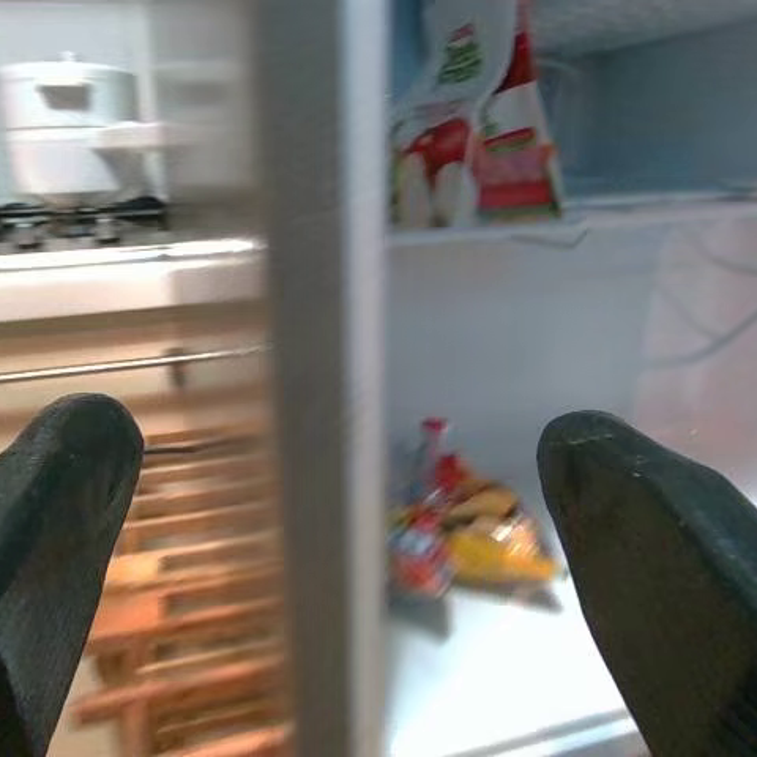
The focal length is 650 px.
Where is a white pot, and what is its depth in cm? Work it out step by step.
Location: (68, 93)
Edges: (1, 98), (134, 86)
Size in pixels = √((134 − 1)² + (98 − 86)²) = 134 px
Physical size ≈ 16.9 cm
Distance from the camera = focal length × physical size / size in pixels = 650 × 16.9 / 134 = 82.0 cm
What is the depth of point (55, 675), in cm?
7.2
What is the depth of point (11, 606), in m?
0.06
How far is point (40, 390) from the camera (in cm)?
62.0
